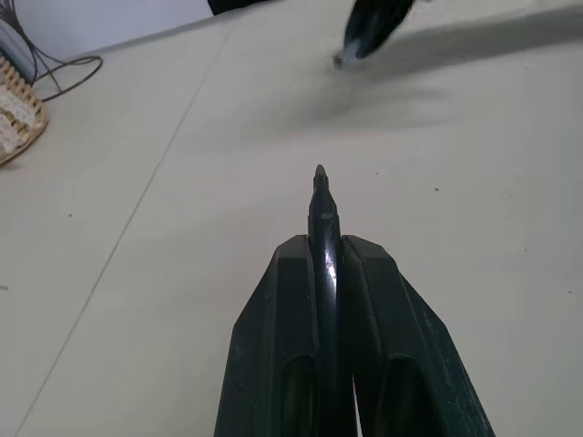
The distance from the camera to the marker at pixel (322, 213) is 9.0 centimetres.
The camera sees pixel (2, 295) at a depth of 26.3 centimetres.
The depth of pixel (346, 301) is 7.6 centimetres.
